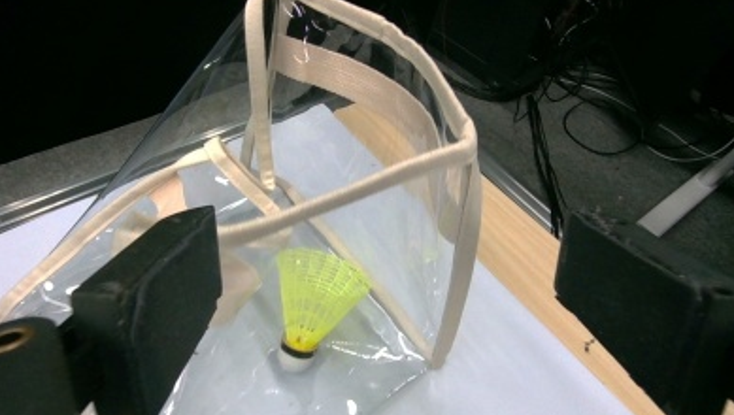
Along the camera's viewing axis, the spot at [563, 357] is 31.7 centimeters out.
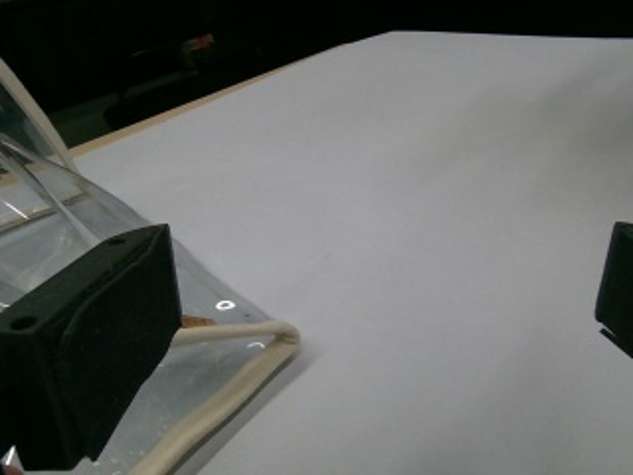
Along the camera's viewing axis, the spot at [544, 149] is 28.1 centimeters out.
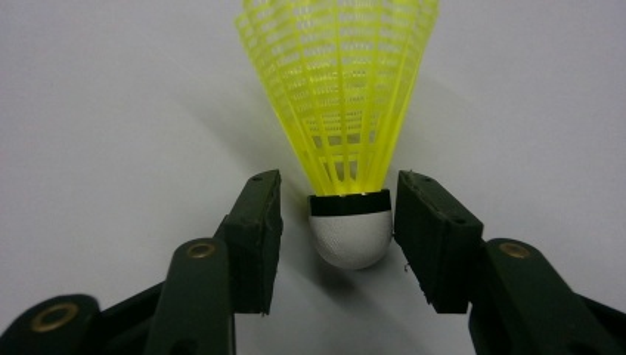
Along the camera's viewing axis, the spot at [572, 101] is 14.2 centimeters out.
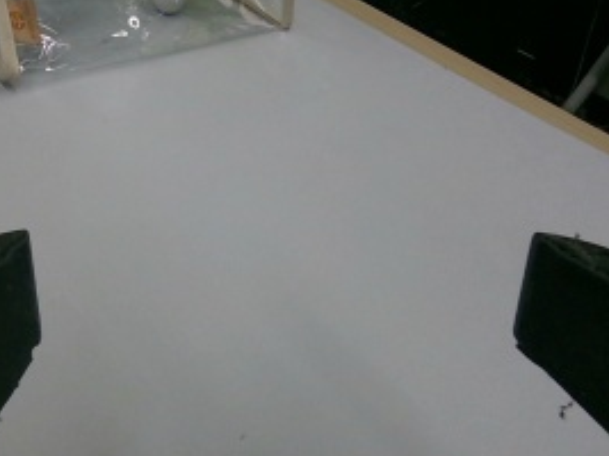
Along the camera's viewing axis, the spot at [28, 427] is 15.8 centimeters out.
